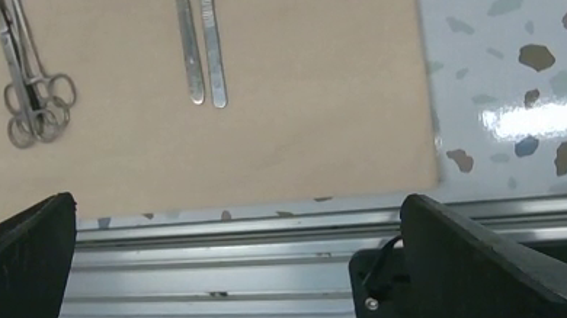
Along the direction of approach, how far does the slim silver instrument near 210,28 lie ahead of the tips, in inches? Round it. 10
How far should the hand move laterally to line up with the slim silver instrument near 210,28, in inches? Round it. left by 1
